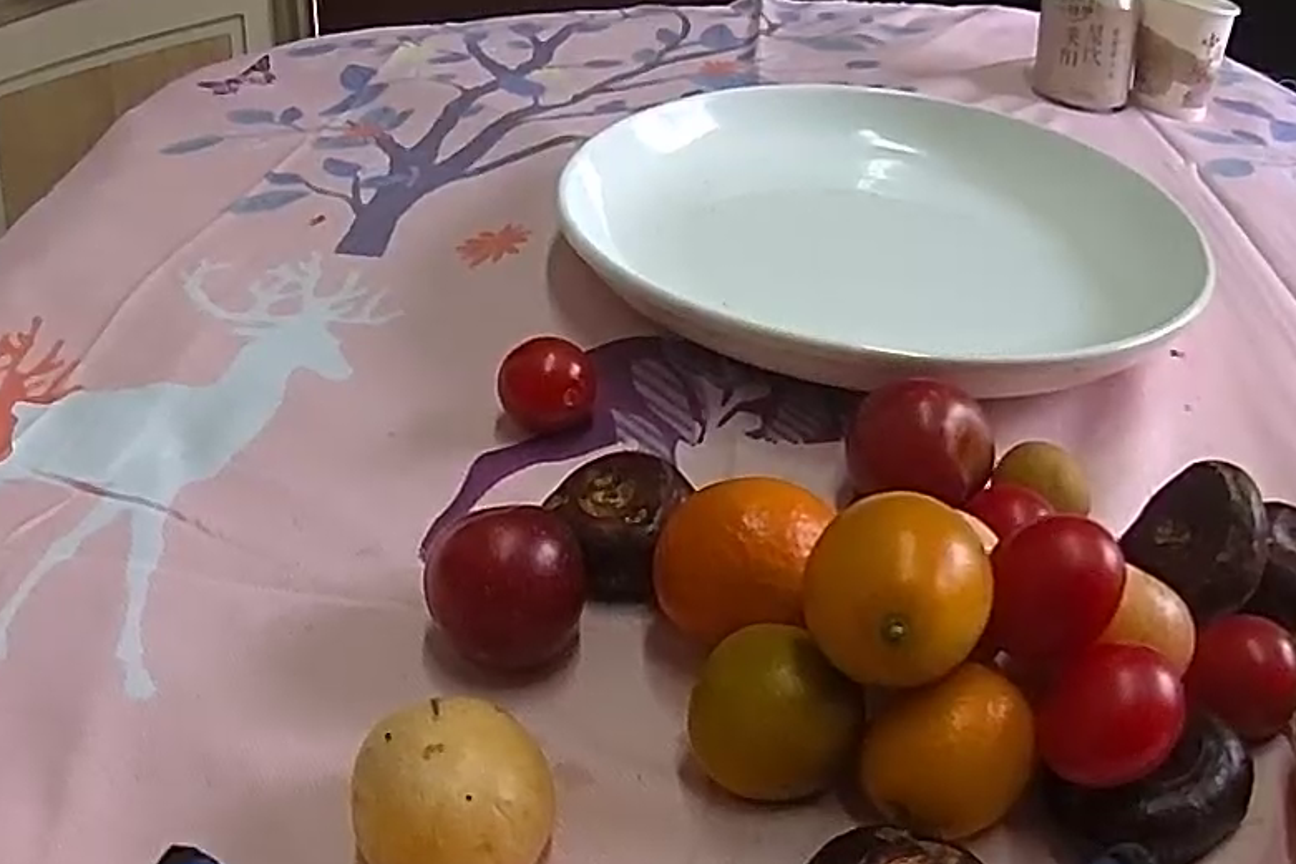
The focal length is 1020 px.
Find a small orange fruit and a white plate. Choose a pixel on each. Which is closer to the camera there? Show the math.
Small orange fruit: pixel (900, 586), depth ≈ 17.8 cm
White plate: pixel (808, 228), depth ≈ 40.4 cm
Compare the depths: 17.8 < 40.4
Closer to the camera: small orange fruit
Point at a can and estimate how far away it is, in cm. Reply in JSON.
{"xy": [1084, 40], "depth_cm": 53.6}
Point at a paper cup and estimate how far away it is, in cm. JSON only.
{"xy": [1185, 25], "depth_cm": 51.4}
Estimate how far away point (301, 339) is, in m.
0.363
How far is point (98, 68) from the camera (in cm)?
112.8
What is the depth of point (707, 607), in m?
0.228
